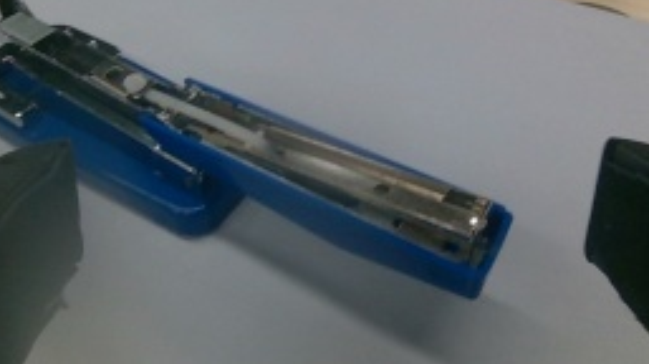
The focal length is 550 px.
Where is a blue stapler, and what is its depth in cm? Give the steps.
Position in the image: (183, 150)
Edge pixels: (192, 237), (249, 104)
Span in pixels = √((249 - 192)² + (237 - 104)²) = 145 px
True span ≈ 4.7 cm
Distance from the camera = focal length · true span / span in pixels = 550 · 4.7 / 145 = 17.8 cm
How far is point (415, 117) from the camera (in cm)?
21.9
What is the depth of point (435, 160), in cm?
20.2
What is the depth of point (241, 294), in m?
0.166
